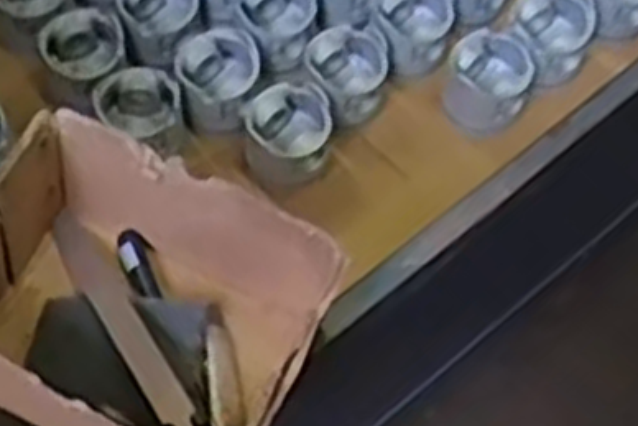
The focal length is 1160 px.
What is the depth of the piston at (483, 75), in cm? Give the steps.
Endpoints: (486, 28), (486, 135)
Actual size ≈ 12.1 cm
Size in pixels = 135 − 28 = 107 px
Distance from the camera = focal length × actual size ÷ size in pixels = 1160 × 12.1 ÷ 107 = 131.2 cm
